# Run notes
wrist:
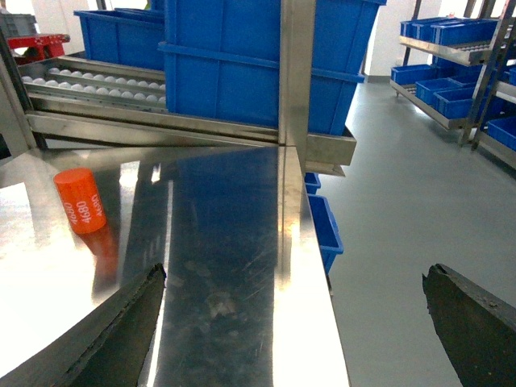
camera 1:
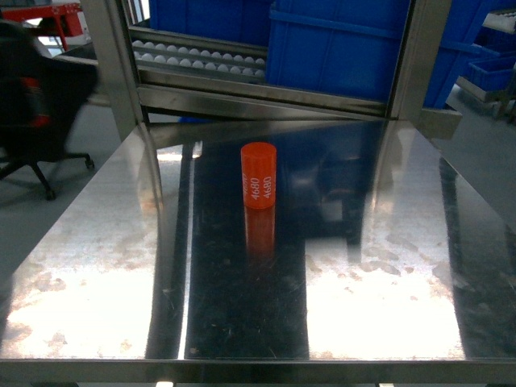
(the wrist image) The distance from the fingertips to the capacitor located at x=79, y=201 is 41.5 cm.
